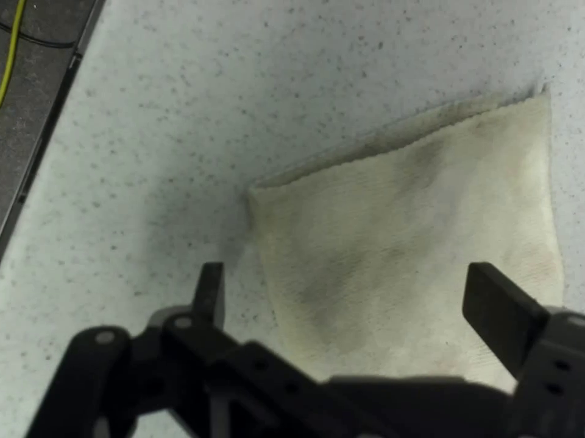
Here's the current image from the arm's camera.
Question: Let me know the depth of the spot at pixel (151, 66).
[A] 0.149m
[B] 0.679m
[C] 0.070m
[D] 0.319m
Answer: A

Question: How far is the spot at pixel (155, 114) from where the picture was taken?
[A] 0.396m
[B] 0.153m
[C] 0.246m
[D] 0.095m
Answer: B

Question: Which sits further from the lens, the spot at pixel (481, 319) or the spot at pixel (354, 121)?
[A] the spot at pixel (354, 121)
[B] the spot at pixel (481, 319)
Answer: A

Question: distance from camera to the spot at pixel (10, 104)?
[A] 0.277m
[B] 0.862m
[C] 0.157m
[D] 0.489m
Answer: B

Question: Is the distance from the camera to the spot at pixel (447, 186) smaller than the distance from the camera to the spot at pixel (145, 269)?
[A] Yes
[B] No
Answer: B

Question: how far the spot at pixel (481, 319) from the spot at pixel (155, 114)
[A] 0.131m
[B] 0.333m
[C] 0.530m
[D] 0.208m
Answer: A

